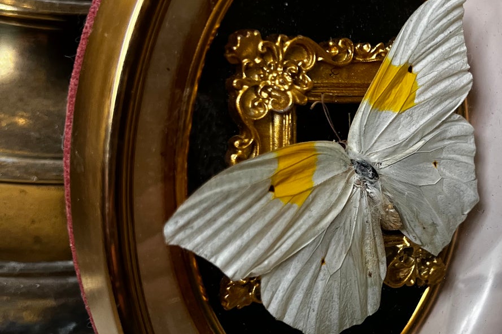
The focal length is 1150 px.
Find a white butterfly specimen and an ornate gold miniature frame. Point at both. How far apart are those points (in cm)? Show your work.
White butterfly specimen: pixel (350, 187), depth ≈ 23.6 cm
Ornate gold miniature frame: pixel (275, 124), depth ≈ 23.5 cm
Difference in the image plane ≈ 2.0 cm
Depth difference = 23.6 - 23.5 = 0.1 cm
Distance = √(difference in the image plane² + depth difference²) = √(2.0² + 0.1²) = 2.0 cm
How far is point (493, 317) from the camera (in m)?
0.269
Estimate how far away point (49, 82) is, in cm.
28.0
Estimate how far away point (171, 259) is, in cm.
22.1
